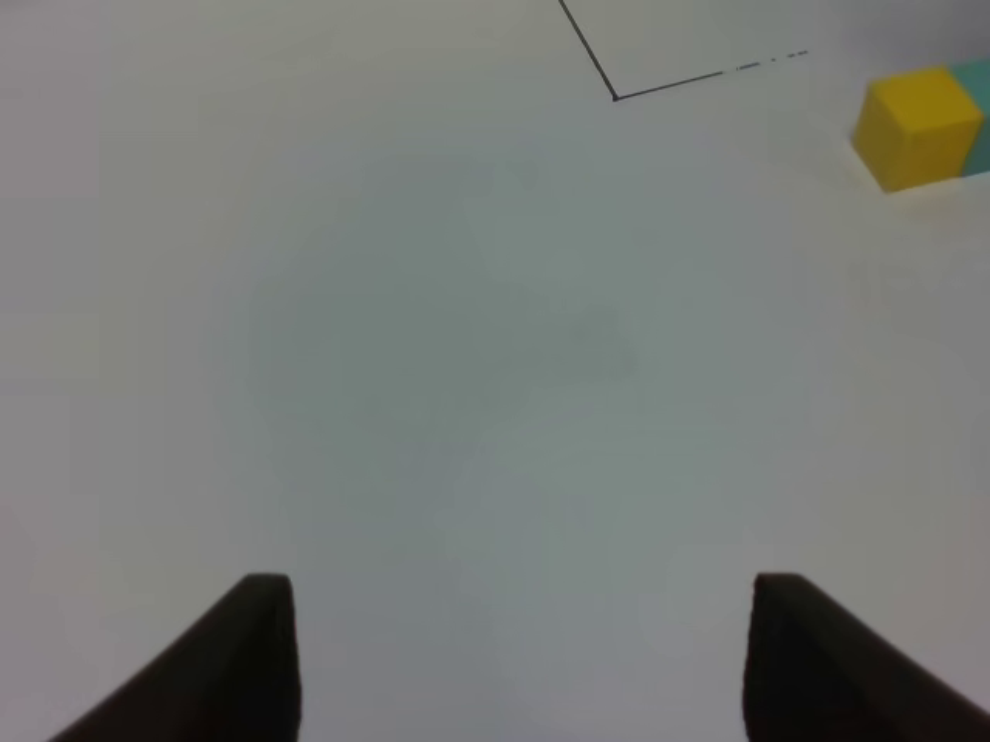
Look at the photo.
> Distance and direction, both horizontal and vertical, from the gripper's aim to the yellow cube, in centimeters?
Slide 20.0 centimeters right and 1.1 centimeters up.
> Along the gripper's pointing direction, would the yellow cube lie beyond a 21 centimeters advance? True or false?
True.
